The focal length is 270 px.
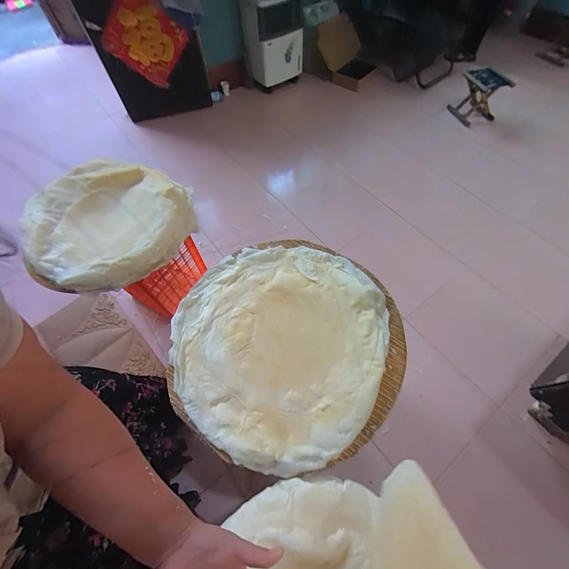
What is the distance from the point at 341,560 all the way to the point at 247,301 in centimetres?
59.9

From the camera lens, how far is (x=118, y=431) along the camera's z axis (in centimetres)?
33.8

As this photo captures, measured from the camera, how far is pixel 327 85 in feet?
6.688

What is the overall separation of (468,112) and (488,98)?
119mm

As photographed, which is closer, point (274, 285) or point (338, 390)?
point (338, 390)

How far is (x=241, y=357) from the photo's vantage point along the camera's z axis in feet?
2.374

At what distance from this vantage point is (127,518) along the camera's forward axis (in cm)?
30.6

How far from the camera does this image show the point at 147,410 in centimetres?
72.1

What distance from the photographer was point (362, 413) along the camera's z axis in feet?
2.112

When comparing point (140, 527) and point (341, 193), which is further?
point (341, 193)

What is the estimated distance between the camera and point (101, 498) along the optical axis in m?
0.301

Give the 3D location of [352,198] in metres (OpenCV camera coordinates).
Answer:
(0.441, -0.555, 1.765)

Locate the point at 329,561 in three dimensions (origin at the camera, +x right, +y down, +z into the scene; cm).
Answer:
(8.6, 53.1, 51.3)

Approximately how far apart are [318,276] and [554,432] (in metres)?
1.110

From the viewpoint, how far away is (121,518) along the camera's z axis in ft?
1.002

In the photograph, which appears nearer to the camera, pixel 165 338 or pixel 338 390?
pixel 338 390

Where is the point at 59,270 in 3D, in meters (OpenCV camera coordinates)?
(-0.636, -0.040, 0.780)

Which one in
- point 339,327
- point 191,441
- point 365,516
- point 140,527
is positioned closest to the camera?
point 140,527

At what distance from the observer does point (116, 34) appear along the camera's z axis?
1540 millimetres

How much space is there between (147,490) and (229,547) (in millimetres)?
121

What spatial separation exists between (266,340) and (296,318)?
0.107m

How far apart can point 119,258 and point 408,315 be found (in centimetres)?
126.4

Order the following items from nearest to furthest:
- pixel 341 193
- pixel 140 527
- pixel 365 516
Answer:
pixel 140 527, pixel 365 516, pixel 341 193
